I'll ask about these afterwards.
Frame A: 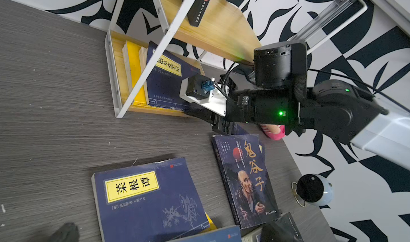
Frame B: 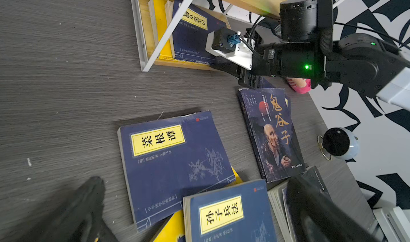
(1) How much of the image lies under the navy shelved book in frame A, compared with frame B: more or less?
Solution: less
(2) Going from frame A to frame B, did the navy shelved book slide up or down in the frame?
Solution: up
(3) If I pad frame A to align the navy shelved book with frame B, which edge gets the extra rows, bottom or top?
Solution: bottom
